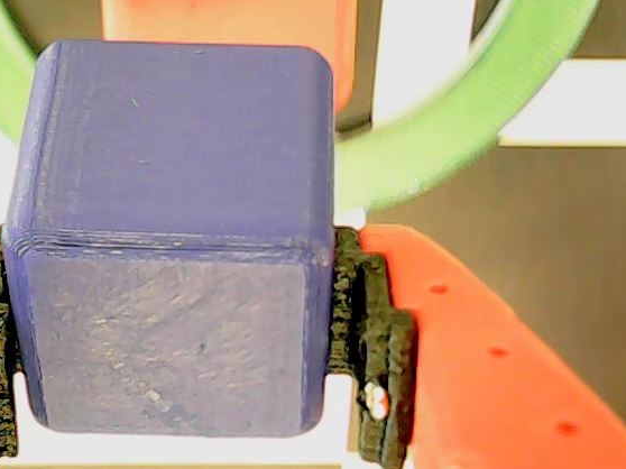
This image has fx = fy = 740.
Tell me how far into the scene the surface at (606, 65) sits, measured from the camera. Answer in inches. around 3.3 inches
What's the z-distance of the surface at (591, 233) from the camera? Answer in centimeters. around 9.3 centimeters
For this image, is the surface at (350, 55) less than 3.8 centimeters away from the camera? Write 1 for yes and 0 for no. 0
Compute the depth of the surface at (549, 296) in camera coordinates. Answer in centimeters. around 9.6 centimeters
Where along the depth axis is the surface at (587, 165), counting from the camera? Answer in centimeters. around 8.9 centimeters
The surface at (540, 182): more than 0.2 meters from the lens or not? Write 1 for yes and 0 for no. 0
